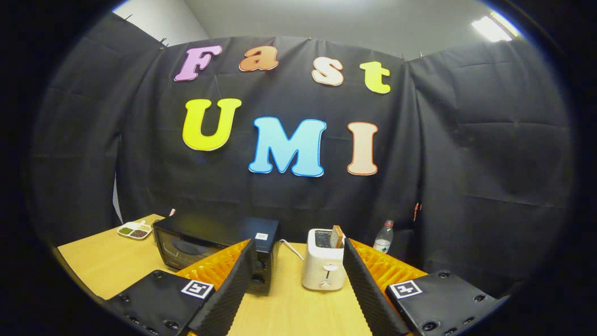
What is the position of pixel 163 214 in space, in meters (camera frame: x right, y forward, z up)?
(-0.760, 0.785, -0.296)

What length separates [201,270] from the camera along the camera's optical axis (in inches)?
3.33

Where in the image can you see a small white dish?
(134, 231)

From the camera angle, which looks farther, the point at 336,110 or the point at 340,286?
the point at 336,110

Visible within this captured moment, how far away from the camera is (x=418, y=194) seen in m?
0.756

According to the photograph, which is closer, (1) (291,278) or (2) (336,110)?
(1) (291,278)

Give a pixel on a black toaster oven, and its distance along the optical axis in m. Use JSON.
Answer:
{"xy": [203, 243], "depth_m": 0.355}

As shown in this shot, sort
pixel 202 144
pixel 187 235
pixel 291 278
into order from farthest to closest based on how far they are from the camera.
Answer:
pixel 202 144
pixel 291 278
pixel 187 235

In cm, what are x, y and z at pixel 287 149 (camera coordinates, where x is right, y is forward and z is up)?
(-4.9, 84.1, 9.6)

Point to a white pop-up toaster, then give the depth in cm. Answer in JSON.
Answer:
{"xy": [323, 266], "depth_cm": 39.6}

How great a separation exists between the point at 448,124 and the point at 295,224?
36.83 inches

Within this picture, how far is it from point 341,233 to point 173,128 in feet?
3.182

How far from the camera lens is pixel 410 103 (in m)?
0.808

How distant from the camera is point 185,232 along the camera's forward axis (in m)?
0.367

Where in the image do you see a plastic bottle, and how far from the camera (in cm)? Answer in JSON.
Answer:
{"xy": [384, 238], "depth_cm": 52.7}

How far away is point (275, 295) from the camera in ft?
1.229

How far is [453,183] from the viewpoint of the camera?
0.572 m

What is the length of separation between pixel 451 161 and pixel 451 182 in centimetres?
10.8

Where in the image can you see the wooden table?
[287,317]

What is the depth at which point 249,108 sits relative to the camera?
830mm

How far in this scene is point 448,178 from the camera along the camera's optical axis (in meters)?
0.601

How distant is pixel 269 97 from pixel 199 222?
2.325 feet
